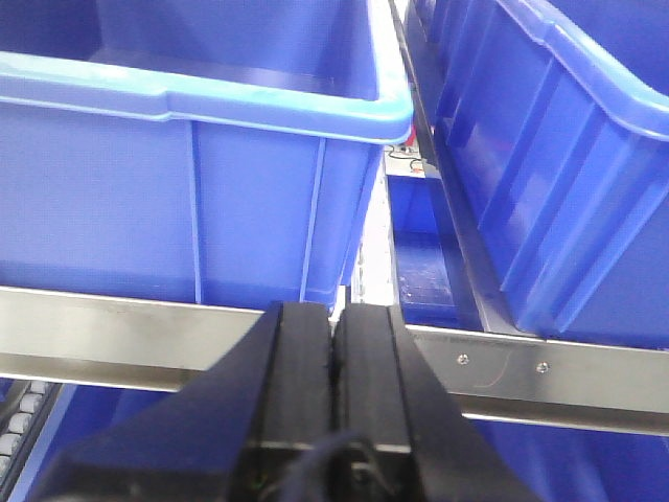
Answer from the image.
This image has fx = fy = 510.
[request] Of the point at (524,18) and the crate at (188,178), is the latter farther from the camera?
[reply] No.
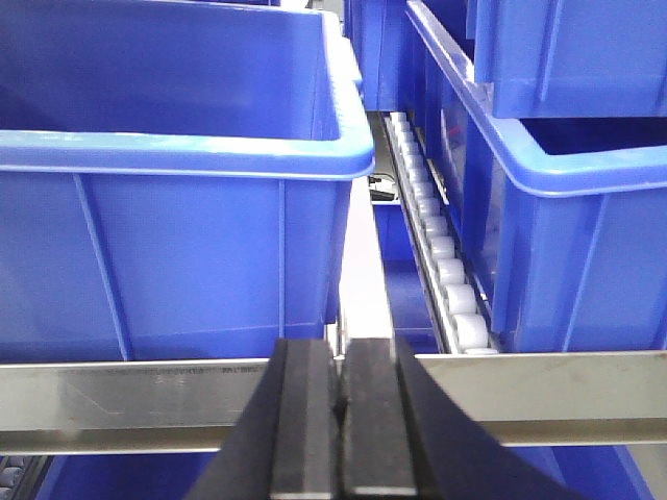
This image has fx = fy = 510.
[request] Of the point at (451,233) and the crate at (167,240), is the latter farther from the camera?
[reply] No.
